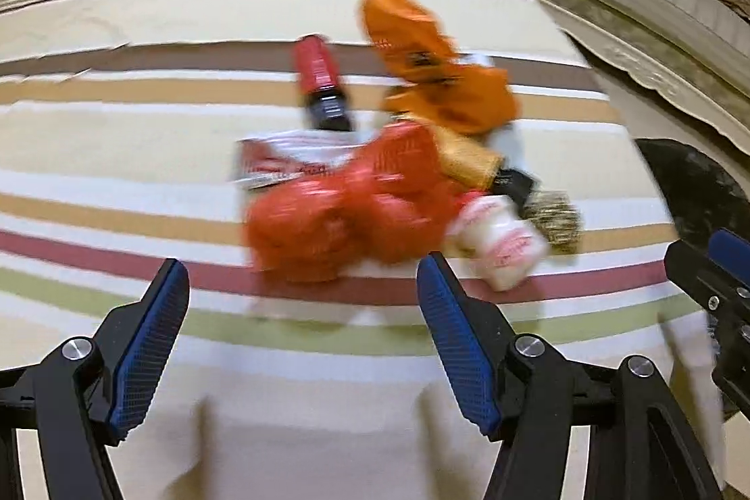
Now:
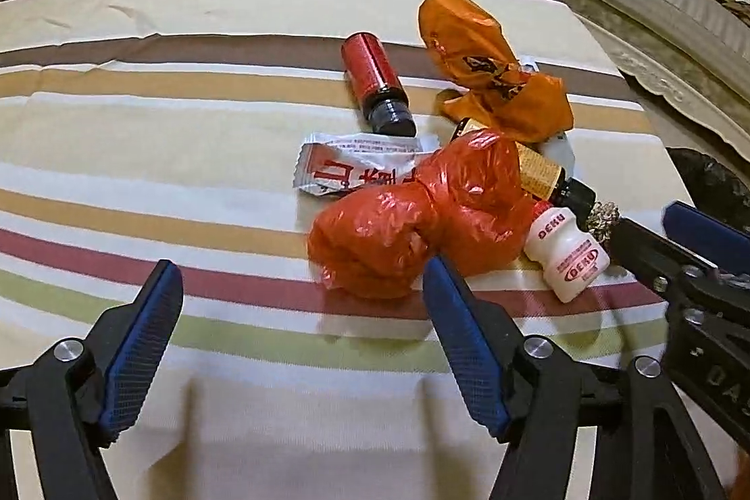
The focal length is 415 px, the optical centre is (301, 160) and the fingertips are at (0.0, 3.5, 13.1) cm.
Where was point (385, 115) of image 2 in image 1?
[324, 112]
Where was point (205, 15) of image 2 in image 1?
[172, 24]
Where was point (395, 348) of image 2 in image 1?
[320, 330]
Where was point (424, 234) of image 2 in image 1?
[348, 222]
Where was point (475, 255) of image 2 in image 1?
[394, 241]
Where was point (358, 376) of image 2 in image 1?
[285, 355]
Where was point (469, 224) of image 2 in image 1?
[384, 211]
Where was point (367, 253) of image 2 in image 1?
[286, 239]
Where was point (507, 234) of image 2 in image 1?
[423, 220]
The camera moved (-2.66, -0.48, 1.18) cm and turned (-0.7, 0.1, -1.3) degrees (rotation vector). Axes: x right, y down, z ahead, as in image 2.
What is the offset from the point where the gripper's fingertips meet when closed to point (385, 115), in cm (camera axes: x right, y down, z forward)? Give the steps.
Same point in image 1: (324, 112)
Lens distortion: small
Without the rotation = (324, 112) rotated by (0.7, -0.1, 1.3) degrees = (324, 107)
Shift in x = 324 − 385 = -61 px
Pixels from centre = 324 − 301 = 23 px
Depth = (focal length × move right − pixels from centre × move ahead) / shift = (415 × (-2.66) − 23 × 1.18) / (-61) = (-1103.9 − 27.14) / (-61) = -1131.04 / (-61) = 18.5 cm
Right of the camera = (x − centre x) × depth / focal length = (385 − 301) × 18.5 / 415 = 3.7 cm
Down from the camera = (y − centre y) × depth / focal length = (115 − 160) × 18.5 / 415 = -2.0 cm
From the fingertips = (right, down, depth) − fingertips = (3.7, -2.0, 18.5) − (0.0, 3.5, 13.1) = (3.7, -5.5, 5.4) cm
Would closing now pinch that exact spot? no
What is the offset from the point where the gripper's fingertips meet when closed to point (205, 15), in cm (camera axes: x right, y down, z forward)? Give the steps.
Same point in image 1: (172, 24)
Lens distortion: too large to triangulate
Depth by eye ≈ 28.0 cm
Right of the camera ≈ -6.9 cm
Down from the camera ≈ -10.4 cm
From the fingertips = (right, down, depth) − fingertips = (-6.9, -10.4, 28.0) − (0.0, 3.5, 13.1) = (-6.9, -13.9, 14.9) cm
Would closing now pinch that exact spot? no
